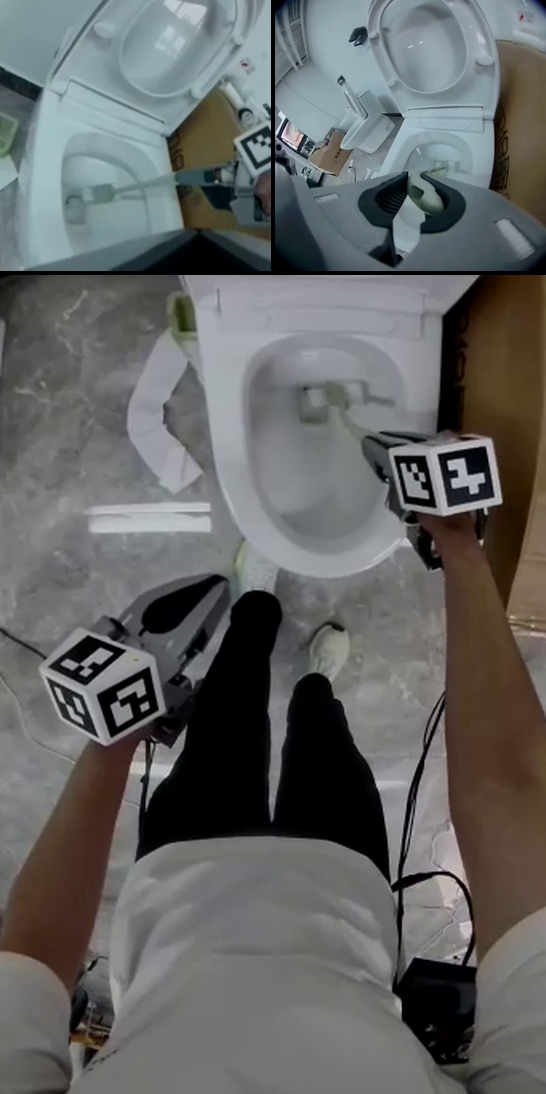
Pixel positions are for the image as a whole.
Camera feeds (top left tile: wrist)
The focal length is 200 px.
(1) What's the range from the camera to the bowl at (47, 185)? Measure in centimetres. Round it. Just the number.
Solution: 35
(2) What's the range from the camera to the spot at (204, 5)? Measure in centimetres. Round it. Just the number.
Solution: 44
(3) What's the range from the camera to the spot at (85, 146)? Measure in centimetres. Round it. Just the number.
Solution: 53
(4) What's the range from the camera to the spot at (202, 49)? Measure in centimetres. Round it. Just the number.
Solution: 51
